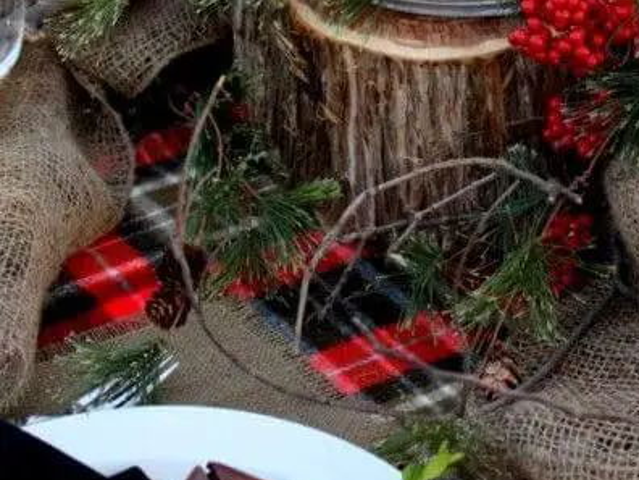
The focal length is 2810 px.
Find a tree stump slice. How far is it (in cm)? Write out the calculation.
Location: (384, 97)
Edge pixels: (239, 65), (533, 123)
Apparent span = sqrt((533 - 239)^2 + (123 - 65)^2) = 300 px
Actual span: about 17.4 cm
Distance = focal length * actual span / apparent span = 2810 * 17.4 / 300 = 163.0 cm
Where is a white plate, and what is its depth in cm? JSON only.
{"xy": [229, 445], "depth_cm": 137.7}
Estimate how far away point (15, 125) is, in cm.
164.4
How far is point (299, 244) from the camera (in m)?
1.60
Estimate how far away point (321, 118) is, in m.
1.66
